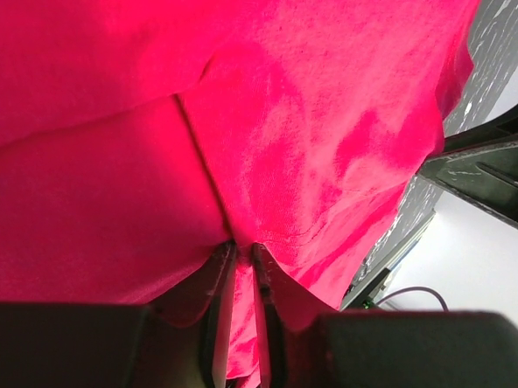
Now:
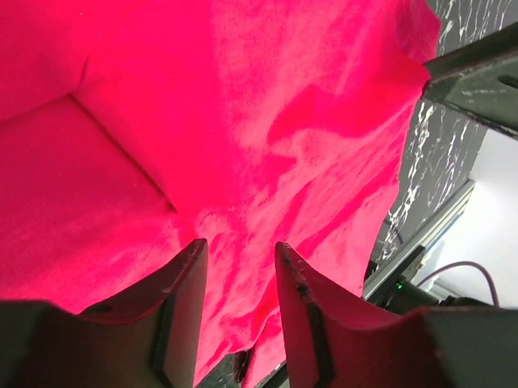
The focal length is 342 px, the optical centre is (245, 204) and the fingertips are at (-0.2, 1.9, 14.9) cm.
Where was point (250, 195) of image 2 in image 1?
[308, 226]
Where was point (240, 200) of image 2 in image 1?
[298, 232]
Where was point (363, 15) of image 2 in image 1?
[434, 49]
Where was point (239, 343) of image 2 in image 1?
[239, 370]
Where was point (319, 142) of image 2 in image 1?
[365, 172]
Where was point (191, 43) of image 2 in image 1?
[301, 51]
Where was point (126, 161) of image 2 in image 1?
[206, 179]
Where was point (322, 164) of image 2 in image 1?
[355, 196]
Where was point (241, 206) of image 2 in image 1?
[297, 239]
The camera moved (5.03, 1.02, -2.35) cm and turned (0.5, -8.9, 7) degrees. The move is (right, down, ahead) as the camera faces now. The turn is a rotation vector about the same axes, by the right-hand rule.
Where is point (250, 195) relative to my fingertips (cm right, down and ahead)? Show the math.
Same point in image 1: (308, 226)
Lens distortion: small
Corrected for the turn = (308, 226) rotated by (-0.5, 8.9, -7) degrees = (367, 218)
Disparity in x = 367 - 250 = 117 px
Pixels from centre = 367 - 245 = 122 px
Depth = (focal length * move right - pixels from centre * move ahead) / disparity = (342 * 5.03 - 122 * (-2.35)) / 117 = (1720.26 - (-286.7)) / 117 = 2006.96 / 117 = 17.2 cm
Right of the camera = (x - centre x) * depth / focal length = (250 - 245) * 17.2 / 342 = 0.3 cm
Down from the camera = (y - centre y) * depth / focal length = (195 - 204) * 17.2 / 342 = -0.5 cm
From the fingertips = (right, down, depth) - fingertips = (0.3, -0.5, 17.2) - (-0.2, 1.9, 14.9) = (0.5, -2.4, 2.3) cm
Would the fingertips close on that exact spot? no
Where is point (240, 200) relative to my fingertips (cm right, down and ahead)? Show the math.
Same point in image 1: (298, 232)
Lens distortion: small
Corrected for the turn = (298, 232) rotated by (-0.5, 8.9, -7) degrees = (358, 226)
Disparity in x = 358 - 240 = 118 px
Pixels from centre = 358 - 245 = 113 px
Depth = (focal length * move right - pixels from centre * move ahead) / disparity = (342 * 5.03 - 113 * (-2.35)) / 118 = (1720.26 - (-265.55)) / 118 = 1985.81 / 118 = 16.8 cm
Right of the camera = (x - centre x) * depth / focal length = (240 - 245) * 16.8 / 342 = -0.2 cm
Down from the camera = (y - centre y) * depth / focal length = (200 - 204) * 16.8 / 342 = -0.2 cm
From the fingertips = (right, down, depth) - fingertips = (-0.2, -0.2, 16.8) - (-0.2, 1.9, 14.9) = (0.0, -2.1, 1.9) cm
Would the fingertips close on that exact spot? no
